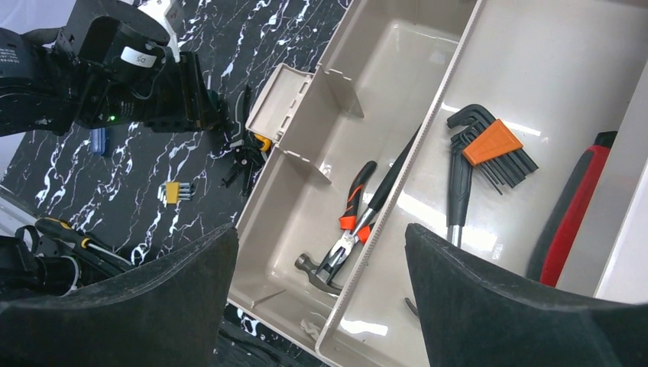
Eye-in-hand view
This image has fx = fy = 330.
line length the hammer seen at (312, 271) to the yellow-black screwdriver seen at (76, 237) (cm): 42.2
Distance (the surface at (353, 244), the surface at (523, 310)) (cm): 33.4
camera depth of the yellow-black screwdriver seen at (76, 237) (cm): 54.5
